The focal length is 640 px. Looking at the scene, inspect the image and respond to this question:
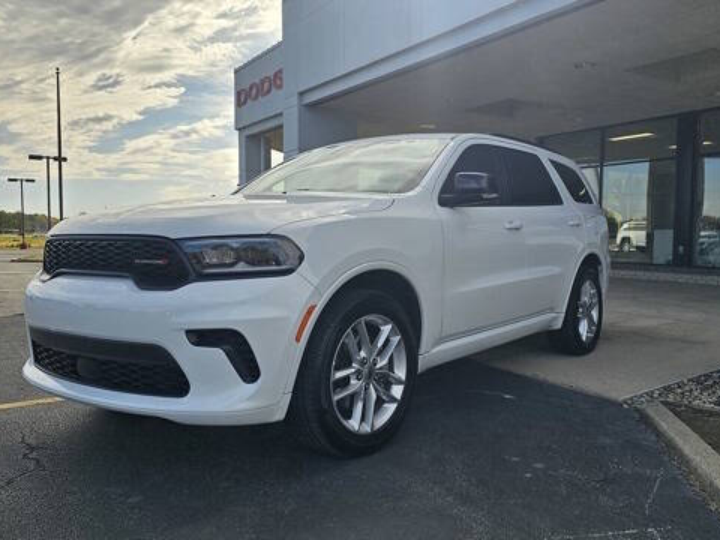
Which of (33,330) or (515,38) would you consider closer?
(33,330)

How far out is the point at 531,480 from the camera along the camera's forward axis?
3.08 meters

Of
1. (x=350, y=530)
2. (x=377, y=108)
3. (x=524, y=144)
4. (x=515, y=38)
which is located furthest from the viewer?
(x=377, y=108)

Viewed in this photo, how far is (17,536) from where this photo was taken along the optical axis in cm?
264

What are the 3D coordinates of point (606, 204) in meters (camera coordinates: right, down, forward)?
(6.51, -1.73, 16.57)

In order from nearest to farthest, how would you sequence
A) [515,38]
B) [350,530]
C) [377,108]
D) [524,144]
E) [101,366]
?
[350,530] → [101,366] → [524,144] → [515,38] → [377,108]

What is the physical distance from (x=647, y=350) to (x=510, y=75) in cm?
742

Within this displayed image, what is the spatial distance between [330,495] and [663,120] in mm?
14862

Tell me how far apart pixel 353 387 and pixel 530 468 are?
993mm

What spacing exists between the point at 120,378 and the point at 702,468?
2.82 metres

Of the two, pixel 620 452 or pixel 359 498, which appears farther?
pixel 620 452

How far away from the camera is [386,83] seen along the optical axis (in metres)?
13.1

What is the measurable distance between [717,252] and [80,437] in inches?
563

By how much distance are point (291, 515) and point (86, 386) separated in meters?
1.21

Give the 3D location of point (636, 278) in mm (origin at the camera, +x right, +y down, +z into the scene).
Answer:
(6614, 196, 14954)

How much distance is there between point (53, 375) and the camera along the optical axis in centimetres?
341

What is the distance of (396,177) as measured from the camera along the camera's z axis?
160 inches

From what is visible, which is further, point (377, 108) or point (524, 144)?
point (377, 108)

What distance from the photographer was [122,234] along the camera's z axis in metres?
3.11

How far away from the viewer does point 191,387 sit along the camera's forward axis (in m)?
2.89

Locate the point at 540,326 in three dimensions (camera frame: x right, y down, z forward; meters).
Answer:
(1.47, 0.46, 5.14)

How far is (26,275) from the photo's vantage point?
17.3 meters

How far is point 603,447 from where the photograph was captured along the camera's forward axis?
3.50 meters
